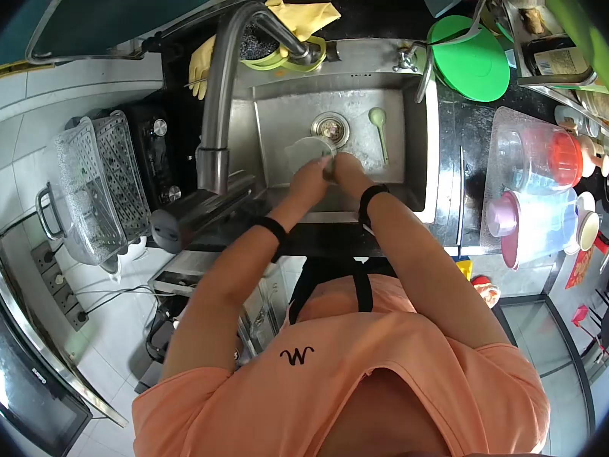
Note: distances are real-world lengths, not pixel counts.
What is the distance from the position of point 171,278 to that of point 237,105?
2.801ft

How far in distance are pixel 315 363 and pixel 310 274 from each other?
1.537 feet

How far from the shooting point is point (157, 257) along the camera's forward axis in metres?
0.923

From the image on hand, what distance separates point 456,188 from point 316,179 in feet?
1.011

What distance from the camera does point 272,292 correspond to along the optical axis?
1.361 m

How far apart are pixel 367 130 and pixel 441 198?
27.8cm

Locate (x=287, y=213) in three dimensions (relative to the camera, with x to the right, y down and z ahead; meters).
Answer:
(-0.031, -0.027, 0.423)

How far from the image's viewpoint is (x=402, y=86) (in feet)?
1.588

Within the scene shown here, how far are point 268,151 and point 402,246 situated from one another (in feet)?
1.633

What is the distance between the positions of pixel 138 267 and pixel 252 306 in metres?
0.597

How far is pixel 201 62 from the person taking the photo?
0.395 meters

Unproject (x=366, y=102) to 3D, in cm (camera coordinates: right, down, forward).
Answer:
(16.7, -33.9, 54.9)

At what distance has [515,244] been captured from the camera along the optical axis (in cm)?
32.0

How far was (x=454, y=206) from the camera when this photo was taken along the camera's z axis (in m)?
0.443

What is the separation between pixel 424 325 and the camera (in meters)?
0.222

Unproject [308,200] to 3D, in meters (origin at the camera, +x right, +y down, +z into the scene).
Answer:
(0.008, -0.053, 0.446)

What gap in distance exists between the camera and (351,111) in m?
0.572

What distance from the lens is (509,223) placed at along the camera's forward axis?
0.319m
